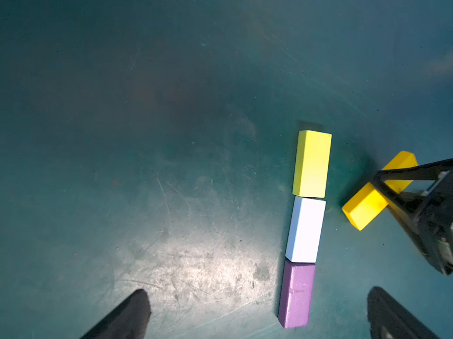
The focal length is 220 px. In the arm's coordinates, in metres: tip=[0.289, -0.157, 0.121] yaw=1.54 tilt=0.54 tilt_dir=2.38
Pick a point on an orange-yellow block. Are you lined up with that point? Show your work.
Orange-yellow block: at (365, 209)
Going straight down, the gripper lands at: (213, 213)
Gap right in the picture ≈ 0.148 m
Gap up in the picture ≈ -0.005 m
Picture right, in the arm's axes = (cos(yaw), sin(yaw)) = (cos(1.54), sin(1.54)) = (0.031, 1.000)
Picture up, in the arm's axes = (-sin(yaw), cos(yaw)) = (-1.000, 0.031)
Move = gap right * picture right + gap up * picture up = 0.148 * (0.031, 1.000) + (-0.005) * (-1.000, 0.031) = (0.010, 0.148) m
Target = tip + move = (0.289, -0.157) + (0.010, 0.148) = (0.299, -0.009) m
Distance to move = sqrt(0.010^2 + 0.148^2) = 0.148 m
Lined up (within 0.02 m)? 0.148 >= 0.02, so no
